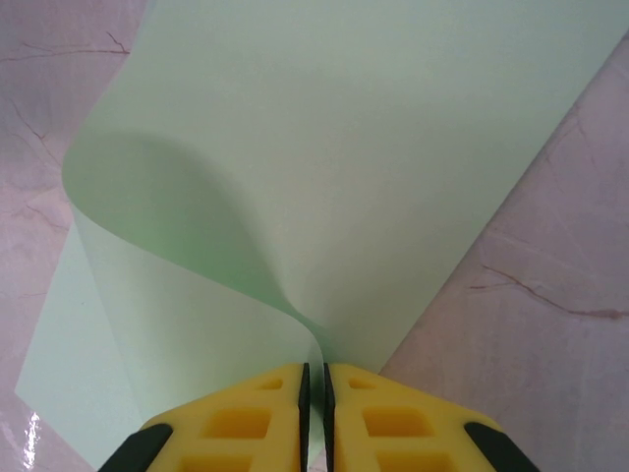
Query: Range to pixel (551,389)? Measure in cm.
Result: 7.8
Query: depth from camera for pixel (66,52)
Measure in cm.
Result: 10.7
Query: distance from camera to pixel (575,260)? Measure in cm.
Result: 7.3
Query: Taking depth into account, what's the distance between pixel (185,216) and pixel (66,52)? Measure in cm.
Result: 5.9
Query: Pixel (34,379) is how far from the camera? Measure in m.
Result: 0.132
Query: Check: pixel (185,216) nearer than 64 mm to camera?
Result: Nope.
